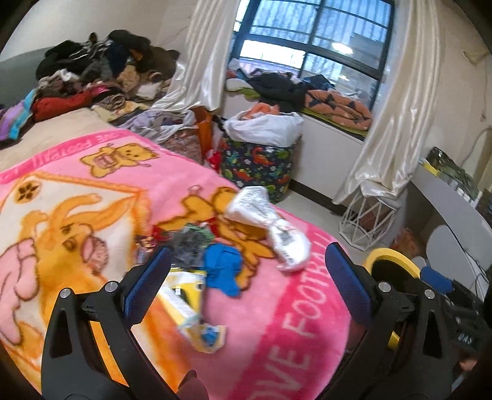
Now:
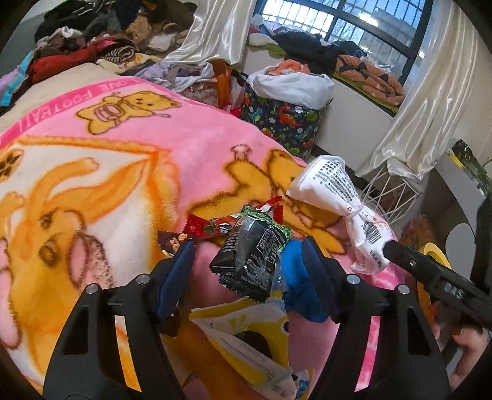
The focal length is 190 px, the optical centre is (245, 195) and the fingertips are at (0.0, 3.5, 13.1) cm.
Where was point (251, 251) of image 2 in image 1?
[181, 243]
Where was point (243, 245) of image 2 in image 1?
[177, 239]
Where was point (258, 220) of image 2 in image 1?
[192, 228]
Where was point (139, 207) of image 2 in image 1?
[126, 223]
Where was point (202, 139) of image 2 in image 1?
[169, 182]
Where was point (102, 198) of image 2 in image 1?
[104, 218]
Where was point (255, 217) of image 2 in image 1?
[191, 226]
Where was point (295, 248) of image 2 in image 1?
[218, 247]
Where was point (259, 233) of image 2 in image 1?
[188, 234]
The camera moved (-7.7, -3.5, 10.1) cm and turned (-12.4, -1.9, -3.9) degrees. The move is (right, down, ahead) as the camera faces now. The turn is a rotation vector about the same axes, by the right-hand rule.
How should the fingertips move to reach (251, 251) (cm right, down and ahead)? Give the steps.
Same point in image 1: (181, 243)
Lens distortion: too large to triangulate
Depth ≈ 12.9 cm
Right of the camera = (x - centre x) × depth / focal length = (251 - 245) × 12.9 / 190 = 0.4 cm
Down from the camera = (y - centre y) × depth / focal length = (251 - 195) × 12.9 / 190 = 3.8 cm
From the fingertips = (right, down, depth) - fingertips = (0.4, 3.8, 12.9) - (0.0, 3.5, 13.1) = (0.4, 0.3, -0.2) cm
Between the fingers? yes
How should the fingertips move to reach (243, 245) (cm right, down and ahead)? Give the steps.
Same point in image 1: (177, 239)
Lens distortion: too large to triangulate
Depth ≈ 12.9 cm
Right of the camera = (x - centre x) × depth / focal length = (243 - 245) × 12.9 / 190 = -0.1 cm
Down from the camera = (y - centre y) × depth / focal length = (245 - 195) × 12.9 / 190 = 3.4 cm
From the fingertips = (right, down, depth) - fingertips = (-0.1, 3.4, 12.9) - (0.0, 3.5, 13.1) = (-0.1, -0.1, -0.2) cm
Between the fingers? yes
